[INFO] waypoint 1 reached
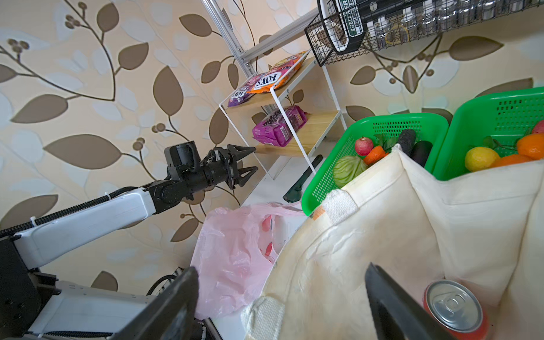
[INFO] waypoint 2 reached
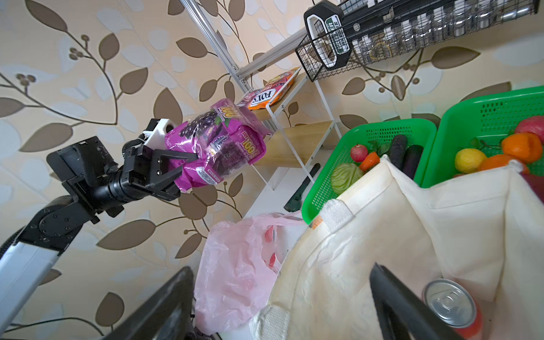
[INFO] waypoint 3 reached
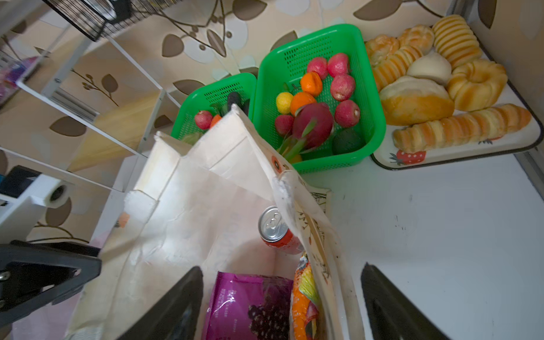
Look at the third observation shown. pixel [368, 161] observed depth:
40.7cm.
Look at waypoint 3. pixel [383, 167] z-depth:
38.6cm.
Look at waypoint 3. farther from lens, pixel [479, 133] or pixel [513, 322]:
Pixel [479, 133].
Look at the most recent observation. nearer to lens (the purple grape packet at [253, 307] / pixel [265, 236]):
The purple grape packet at [253, 307].
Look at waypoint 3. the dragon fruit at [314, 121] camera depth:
39.0cm.
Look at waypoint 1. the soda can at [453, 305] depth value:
23.8cm.
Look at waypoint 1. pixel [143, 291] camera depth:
73.7cm.
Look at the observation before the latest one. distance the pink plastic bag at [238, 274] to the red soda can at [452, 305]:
47.3cm.
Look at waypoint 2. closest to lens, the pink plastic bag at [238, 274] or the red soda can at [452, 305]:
The red soda can.
